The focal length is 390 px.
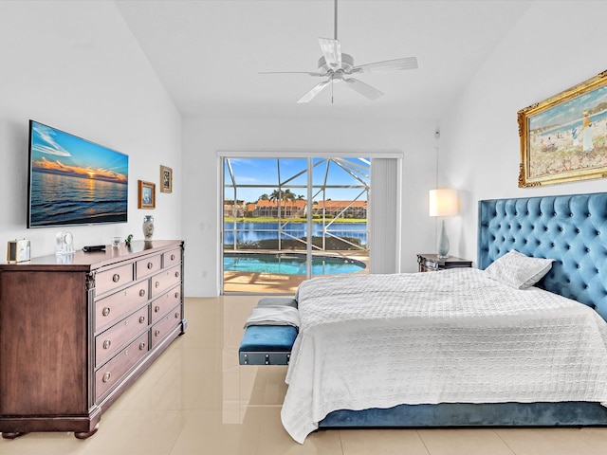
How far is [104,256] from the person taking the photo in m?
2.50

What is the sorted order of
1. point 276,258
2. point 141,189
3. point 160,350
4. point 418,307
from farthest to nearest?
point 276,258
point 141,189
point 160,350
point 418,307

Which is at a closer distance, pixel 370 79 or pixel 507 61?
pixel 507 61

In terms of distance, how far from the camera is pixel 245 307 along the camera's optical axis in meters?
4.92

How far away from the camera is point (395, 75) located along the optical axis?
448 cm

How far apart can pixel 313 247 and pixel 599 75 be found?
400 centimetres

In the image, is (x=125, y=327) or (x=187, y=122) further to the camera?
(x=187, y=122)

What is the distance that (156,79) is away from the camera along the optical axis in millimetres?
4426

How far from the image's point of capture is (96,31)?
10.4 feet

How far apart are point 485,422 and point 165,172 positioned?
4.15 m

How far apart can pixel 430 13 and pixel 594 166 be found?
1.95 meters

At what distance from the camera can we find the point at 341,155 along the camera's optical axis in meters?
5.46

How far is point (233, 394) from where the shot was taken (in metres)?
2.61

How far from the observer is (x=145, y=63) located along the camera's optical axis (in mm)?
4129

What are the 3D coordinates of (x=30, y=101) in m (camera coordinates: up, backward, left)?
(0.79, -2.41, 1.71)

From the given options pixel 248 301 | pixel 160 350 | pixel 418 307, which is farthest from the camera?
pixel 248 301

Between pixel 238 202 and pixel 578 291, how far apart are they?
4.46m

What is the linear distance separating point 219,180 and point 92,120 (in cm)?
251

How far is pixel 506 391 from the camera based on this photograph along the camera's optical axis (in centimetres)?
210

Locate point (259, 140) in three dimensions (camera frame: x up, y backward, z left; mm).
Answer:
(1223, -5438, 622)

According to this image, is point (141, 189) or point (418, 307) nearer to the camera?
point (418, 307)

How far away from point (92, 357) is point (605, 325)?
2.96m

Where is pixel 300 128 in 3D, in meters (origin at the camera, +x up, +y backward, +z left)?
(1.40, -5.45, 0.05)
